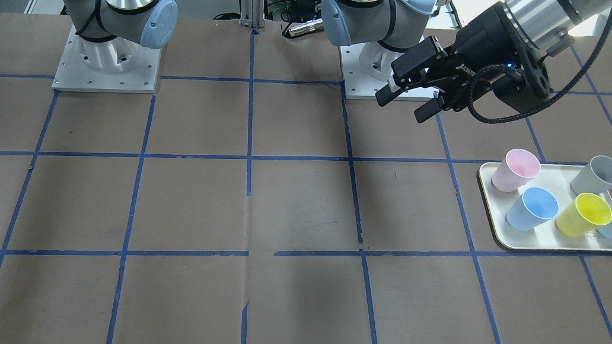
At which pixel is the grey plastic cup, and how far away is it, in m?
(602, 173), 0.931 m
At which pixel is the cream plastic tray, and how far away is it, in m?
(558, 179), 0.973 m
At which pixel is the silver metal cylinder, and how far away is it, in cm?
(311, 26), 118.0 cm
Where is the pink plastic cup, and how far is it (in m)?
(520, 165), 0.936 m
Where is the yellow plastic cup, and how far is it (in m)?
(589, 211), 0.884 m
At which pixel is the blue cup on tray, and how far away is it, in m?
(535, 206), 0.896 m
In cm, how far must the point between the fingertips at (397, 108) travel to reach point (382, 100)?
5.0
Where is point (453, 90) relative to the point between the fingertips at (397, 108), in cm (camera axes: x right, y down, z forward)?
6.3, -1.5, -4.3
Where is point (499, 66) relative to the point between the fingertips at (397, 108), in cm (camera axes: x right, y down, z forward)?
8.9, -2.8, -10.4
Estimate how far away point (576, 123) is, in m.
1.067
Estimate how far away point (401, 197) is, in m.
0.938
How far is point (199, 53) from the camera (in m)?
1.137
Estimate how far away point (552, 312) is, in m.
0.824
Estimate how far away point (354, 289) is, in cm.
82.4
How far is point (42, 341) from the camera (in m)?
0.749
